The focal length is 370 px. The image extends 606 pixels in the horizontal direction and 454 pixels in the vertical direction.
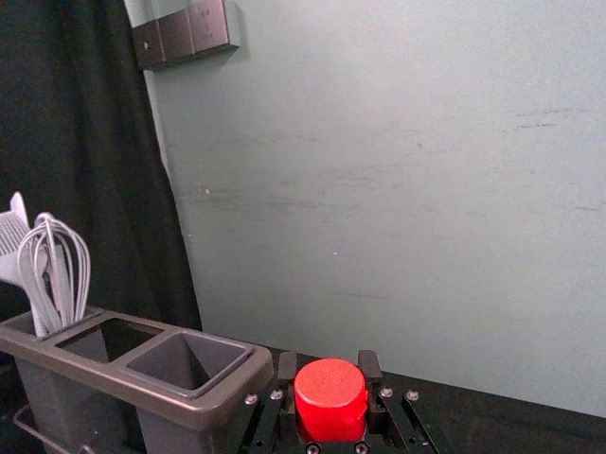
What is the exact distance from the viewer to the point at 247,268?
0.900 metres

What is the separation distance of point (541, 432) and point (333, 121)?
0.558m

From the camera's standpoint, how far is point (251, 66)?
0.752 m

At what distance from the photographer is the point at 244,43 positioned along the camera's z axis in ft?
2.439

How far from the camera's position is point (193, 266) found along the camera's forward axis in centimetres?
98.7

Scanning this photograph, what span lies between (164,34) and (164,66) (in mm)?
73

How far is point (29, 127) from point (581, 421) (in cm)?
97.8

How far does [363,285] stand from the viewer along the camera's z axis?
2.526 ft

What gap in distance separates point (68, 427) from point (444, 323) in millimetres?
624

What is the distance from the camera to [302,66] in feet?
2.306

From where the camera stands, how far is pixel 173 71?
842mm

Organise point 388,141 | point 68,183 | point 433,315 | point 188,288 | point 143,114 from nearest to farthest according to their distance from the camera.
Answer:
point 388,141 < point 433,315 < point 68,183 < point 143,114 < point 188,288

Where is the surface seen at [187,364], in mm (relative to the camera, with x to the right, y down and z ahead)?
(-78, 93, 253)

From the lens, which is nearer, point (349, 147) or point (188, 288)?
point (349, 147)

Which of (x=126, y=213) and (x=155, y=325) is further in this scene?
(x=126, y=213)

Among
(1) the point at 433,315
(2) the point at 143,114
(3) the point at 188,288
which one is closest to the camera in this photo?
(1) the point at 433,315

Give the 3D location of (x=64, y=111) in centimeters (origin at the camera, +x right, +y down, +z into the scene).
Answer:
(-50.1, -24.7, 77.9)

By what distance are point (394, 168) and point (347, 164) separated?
0.299ft

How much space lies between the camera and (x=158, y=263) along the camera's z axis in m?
0.941

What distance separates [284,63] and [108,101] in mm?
414

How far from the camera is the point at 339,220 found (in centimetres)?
75.5

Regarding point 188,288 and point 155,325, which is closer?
point 155,325

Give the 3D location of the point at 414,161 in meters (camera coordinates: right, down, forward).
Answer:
(0.198, -0.118, 0.658)
